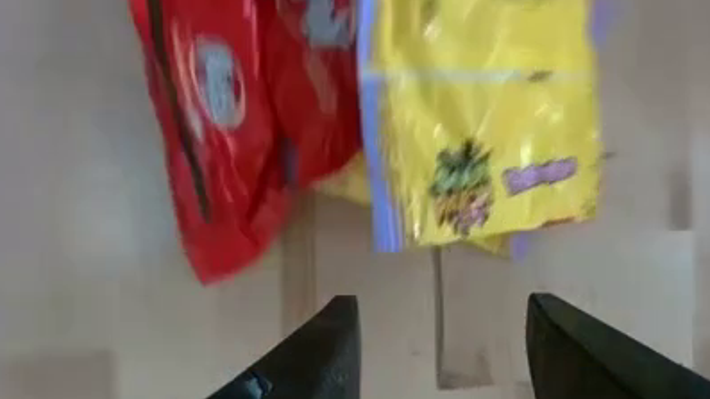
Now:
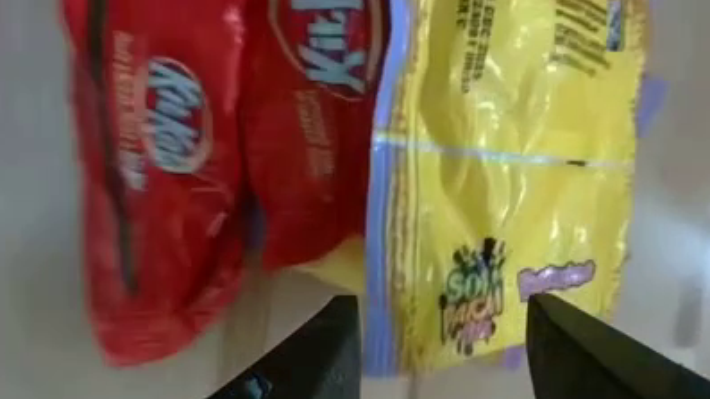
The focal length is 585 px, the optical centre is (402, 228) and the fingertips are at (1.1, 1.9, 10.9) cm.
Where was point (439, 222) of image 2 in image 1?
[422, 130]
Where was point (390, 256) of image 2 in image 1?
[387, 159]
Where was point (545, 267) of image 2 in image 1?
[528, 166]
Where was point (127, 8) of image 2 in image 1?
[178, 14]
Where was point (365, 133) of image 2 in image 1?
[354, 72]
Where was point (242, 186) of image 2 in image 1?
[275, 128]
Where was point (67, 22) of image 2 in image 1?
[138, 31]
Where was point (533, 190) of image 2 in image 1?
[502, 100]
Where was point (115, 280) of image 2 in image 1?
[195, 214]
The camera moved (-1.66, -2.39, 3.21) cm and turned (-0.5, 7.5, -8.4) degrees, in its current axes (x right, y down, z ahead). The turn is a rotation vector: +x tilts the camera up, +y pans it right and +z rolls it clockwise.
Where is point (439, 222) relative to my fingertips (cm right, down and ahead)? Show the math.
In image 1: (422, 130)
Lens distortion: small
Without the rotation = (422, 130) rotated by (0.5, -7.5, 8.4) degrees = (360, 123)
Parallax in y = 123 - 222 = -99 px
Pixels from centre = 123 - 228 = -105 px
Depth = (focal length × move down - pixels from centre × move ahead) / parallax = (585 × (-2.39) - (-105) × 3.21) / (-99) = (-1398.15 - (-337.05)) / (-99) = -1061.1 / (-99) = 10.7 cm
Right of the camera = (x - centre x) × depth / focal length = (439 - 402) × 10.7 / 585 = 0.7 cm
Down from the camera = (y - centre y) × depth / focal length = (222 - 228) × 10.7 / 585 = -0.1 cm
Offset = (right, down, depth) - fingertips = (0.7, -0.1, 10.7) - (1.1, 1.9, 10.9) = (-0.4, -2.0, -0.2) cm
Would closing now pinch that exact spot? no
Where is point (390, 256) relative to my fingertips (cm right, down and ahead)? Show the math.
In image 1: (387, 159)
Lens distortion: small
Without the rotation = (387, 159) rotated by (0.5, -7.5, 8.4) degrees = (321, 146)
Parallax in y = 146 - 256 = -110 px
Pixels from centre = 146 - 228 = -82 px
Depth = (focal length × move down - pixels from centre × move ahead) / parallax = (585 × (-2.39) - (-82) × 3.21) / (-110) = (-1398.15 - (-263.22)) / (-110) = -1134.93 / (-110) = 10.3 cm
Right of the camera = (x - centre x) × depth / focal length = (390 - 402) × 10.3 / 585 = -0.2 cm
Down from the camera = (y - centre y) × depth / focal length = (256 - 228) × 10.3 / 585 = 0.5 cm
Offset = (right, down, depth) - fingertips = (-0.2, 0.5, 10.3) - (1.1, 1.9, 10.9) = (-1.3, -1.4, -0.6) cm
Would closing now pinch that exact spot? maybe
